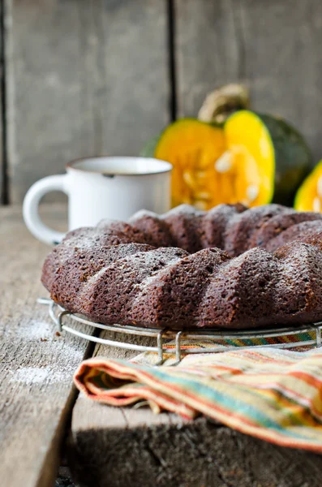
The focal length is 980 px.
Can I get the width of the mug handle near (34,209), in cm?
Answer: 3.6 cm
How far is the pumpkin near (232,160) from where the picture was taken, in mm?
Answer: 892 mm
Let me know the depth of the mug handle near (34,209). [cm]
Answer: 76.6 cm
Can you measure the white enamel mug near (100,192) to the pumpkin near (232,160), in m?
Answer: 0.187 m
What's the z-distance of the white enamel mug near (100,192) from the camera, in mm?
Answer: 746 mm
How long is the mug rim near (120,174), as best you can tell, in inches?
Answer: 3.3 in
